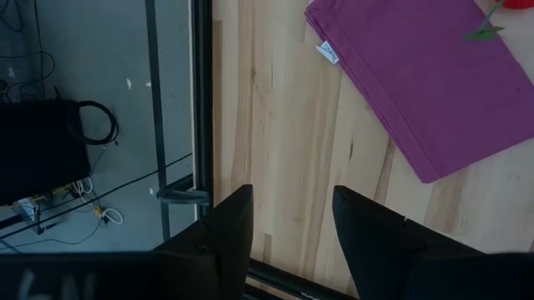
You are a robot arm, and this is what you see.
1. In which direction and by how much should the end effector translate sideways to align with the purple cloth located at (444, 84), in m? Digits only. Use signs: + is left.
-0.158
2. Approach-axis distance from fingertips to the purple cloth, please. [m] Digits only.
0.168
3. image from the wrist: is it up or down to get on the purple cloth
up
